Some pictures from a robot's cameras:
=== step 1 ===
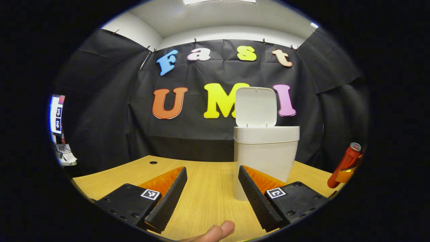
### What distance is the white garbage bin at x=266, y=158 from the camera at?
about 23.2 cm

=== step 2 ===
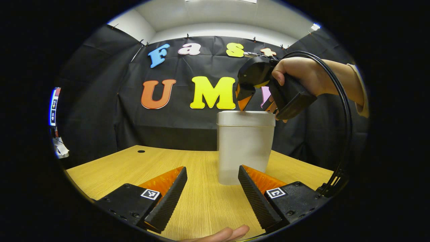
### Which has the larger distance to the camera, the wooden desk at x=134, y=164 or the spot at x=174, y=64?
the spot at x=174, y=64

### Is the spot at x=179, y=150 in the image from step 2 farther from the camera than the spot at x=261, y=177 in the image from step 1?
yes

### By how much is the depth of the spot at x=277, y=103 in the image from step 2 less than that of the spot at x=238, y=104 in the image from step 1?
24.4 cm

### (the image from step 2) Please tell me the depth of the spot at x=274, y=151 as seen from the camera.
about 67.5 cm

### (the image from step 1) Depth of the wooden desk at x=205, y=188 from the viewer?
about 34.4 cm

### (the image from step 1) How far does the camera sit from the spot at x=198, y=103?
about 74.1 cm

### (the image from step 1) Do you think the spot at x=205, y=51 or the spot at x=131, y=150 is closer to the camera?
the spot at x=131, y=150

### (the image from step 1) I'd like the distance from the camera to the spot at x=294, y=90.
about 68.3 cm

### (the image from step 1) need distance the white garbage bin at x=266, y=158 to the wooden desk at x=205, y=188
about 27.3 cm

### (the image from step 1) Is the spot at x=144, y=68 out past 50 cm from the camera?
yes

